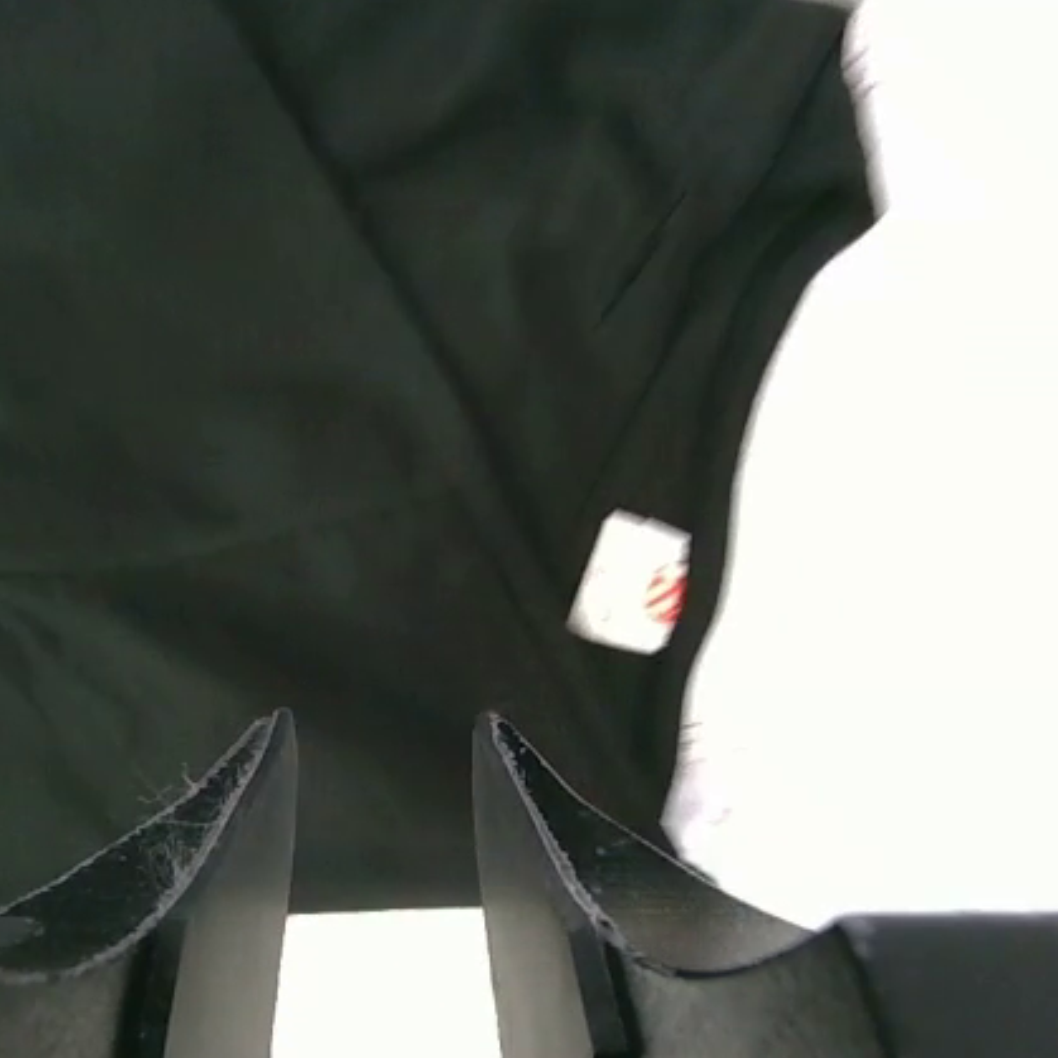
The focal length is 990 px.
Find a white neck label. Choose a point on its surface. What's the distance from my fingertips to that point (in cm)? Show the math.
Where the fingertips would meet: at (381, 743), depth ~ 14.9 cm
White neck label: at (627, 579), depth ~ 25.2 cm
Ahead = object depth - fingertip depth = 25.2 - 14.9 = 10.3 cm
Right of the fingertips ~ 6.1 cm
Down from the fingertips ~ -2.7 cm
Total distance = sqrt(ahead**2 + right**2 + down**2) = sqrt(10.3**2 + 6.1**2 + (-2.7)**2) = 12.3 cm
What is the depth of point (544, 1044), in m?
0.081
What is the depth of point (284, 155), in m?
0.217
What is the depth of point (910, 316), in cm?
24.9
